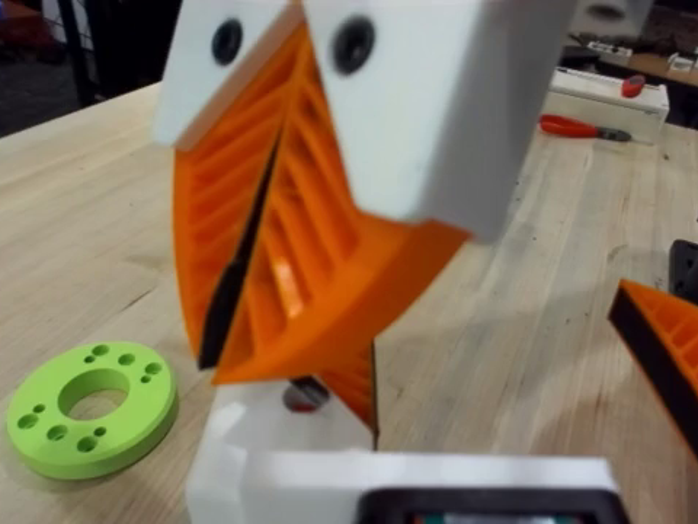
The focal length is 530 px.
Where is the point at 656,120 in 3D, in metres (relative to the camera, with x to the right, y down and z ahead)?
(0.441, -0.203, 0.747)

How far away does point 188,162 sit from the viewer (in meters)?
0.107

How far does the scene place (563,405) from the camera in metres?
0.352

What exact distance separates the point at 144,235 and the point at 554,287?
1.191ft

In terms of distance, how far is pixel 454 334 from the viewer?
1.306 feet

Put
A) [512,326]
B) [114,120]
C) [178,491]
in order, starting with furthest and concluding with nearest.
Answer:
[114,120], [512,326], [178,491]

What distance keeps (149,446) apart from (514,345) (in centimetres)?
25.8

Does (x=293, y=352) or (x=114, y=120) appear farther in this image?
(x=114, y=120)

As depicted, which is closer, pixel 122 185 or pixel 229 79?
pixel 229 79

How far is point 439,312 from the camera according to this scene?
41.6 cm

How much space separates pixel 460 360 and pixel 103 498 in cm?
23.7

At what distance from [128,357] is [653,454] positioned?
337mm

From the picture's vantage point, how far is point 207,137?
0.104 meters

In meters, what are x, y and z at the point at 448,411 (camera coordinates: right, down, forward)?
(0.065, 0.097, 0.341)

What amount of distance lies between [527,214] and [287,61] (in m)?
0.502

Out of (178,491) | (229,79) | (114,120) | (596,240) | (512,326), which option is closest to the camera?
(229,79)

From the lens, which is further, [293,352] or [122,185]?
[122,185]

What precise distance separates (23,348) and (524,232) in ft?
1.422

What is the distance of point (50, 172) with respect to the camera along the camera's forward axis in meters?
0.553

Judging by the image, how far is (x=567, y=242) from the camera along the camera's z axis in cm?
51.4

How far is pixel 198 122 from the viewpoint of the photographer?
10.1 cm

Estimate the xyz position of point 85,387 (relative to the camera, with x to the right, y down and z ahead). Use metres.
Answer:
(-0.162, 0.077, 0.331)

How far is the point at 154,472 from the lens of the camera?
0.298 m
